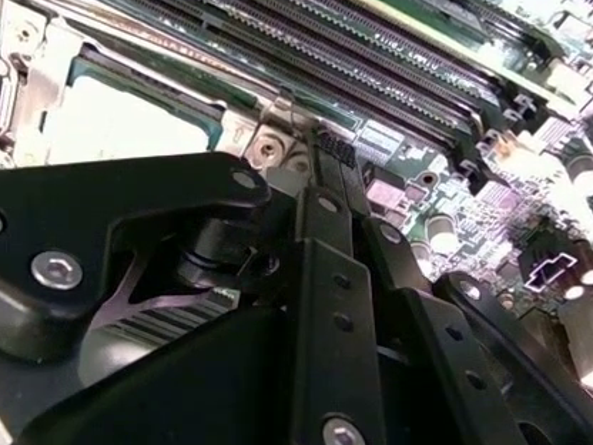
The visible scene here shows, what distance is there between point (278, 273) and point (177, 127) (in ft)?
0.22

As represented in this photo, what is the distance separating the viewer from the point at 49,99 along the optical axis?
0.15m

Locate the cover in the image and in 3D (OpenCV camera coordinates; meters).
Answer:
(33,79), at (-0.070, -0.038, 0.145)

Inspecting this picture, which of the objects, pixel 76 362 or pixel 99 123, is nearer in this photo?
pixel 76 362

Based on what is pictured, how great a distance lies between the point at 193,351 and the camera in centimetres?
7.5

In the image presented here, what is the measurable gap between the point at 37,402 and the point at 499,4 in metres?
0.12

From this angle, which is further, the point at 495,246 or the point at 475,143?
the point at 495,246

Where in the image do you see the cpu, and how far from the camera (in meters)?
(124,121), 0.149 meters

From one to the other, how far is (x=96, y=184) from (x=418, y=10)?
0.274ft

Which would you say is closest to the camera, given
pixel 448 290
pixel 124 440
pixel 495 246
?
pixel 124 440

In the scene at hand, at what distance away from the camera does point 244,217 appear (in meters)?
0.11

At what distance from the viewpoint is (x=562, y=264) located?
15.9cm

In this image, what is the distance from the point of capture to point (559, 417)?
98mm

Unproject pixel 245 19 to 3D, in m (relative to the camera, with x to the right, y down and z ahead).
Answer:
(-0.012, -0.049, 0.135)

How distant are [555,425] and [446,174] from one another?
0.08 m

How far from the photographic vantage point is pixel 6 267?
71mm

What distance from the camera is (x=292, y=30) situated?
13.4 cm

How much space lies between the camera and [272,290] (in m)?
0.10

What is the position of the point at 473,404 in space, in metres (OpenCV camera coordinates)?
(0.025, 0.025, 0.080)
